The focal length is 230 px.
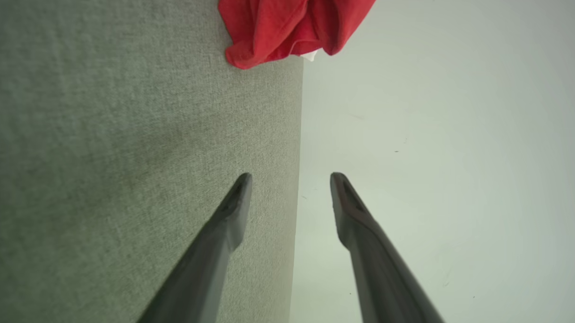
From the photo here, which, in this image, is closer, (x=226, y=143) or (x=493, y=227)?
(x=226, y=143)

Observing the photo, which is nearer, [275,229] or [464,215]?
[275,229]

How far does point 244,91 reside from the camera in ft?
0.533

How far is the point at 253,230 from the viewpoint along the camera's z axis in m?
0.219

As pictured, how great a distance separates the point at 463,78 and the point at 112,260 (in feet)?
1.933

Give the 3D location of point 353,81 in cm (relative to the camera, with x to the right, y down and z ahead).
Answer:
(13.8, -16.7, 48.0)

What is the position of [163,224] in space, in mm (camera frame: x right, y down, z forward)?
(-62, 32, 111)

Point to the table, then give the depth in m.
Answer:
(127, 111), 0.086 m

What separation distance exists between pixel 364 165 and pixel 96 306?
49.8 cm

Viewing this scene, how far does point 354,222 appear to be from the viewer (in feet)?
0.248

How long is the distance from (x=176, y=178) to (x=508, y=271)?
0.722 metres

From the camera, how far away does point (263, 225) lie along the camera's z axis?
245 millimetres

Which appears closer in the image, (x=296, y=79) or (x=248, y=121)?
(x=248, y=121)

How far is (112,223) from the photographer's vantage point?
0.087 meters

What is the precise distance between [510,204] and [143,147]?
666mm

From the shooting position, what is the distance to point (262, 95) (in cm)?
19.6

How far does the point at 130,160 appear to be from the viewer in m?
0.091

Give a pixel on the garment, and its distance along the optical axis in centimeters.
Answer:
[288, 27], 12.1 centimeters

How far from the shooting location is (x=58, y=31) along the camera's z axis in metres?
0.063
